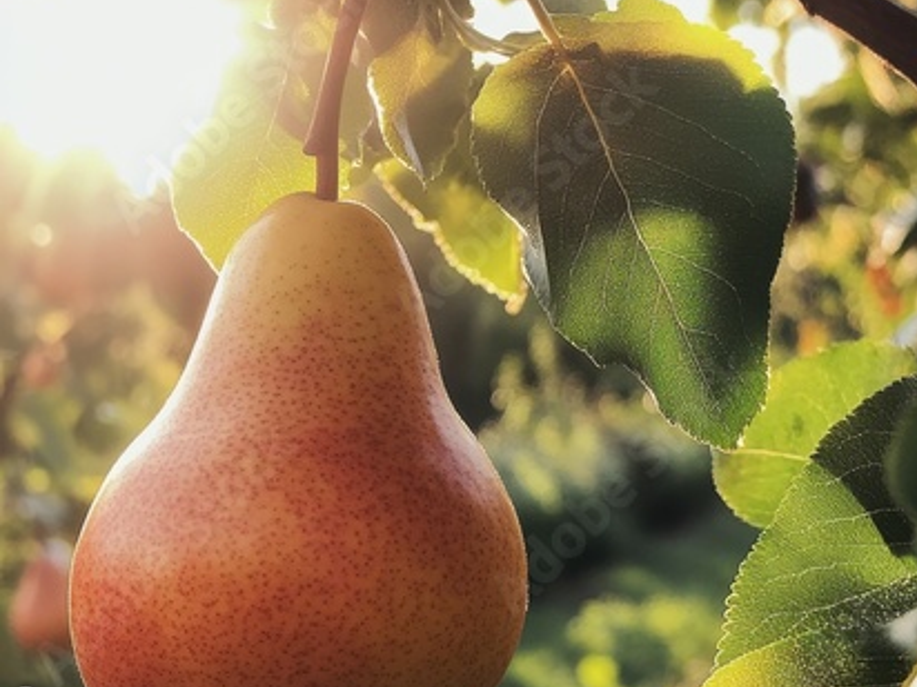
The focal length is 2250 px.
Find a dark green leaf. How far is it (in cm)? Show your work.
Location: (651, 201)
Endpoints: (588, 23), (731, 445)
Size in the image = √((731 − 588)² + (445 − 23)²) = 446 px
Physical size ≈ 7.3 cm
Distance = focal length × physical size / size in the image = 2250 × 7.3 / 446 = 36.8 cm
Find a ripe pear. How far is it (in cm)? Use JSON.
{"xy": [301, 532], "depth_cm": 33.1}
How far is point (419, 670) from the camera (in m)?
0.332
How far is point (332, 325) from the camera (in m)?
0.380
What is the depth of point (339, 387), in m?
0.361
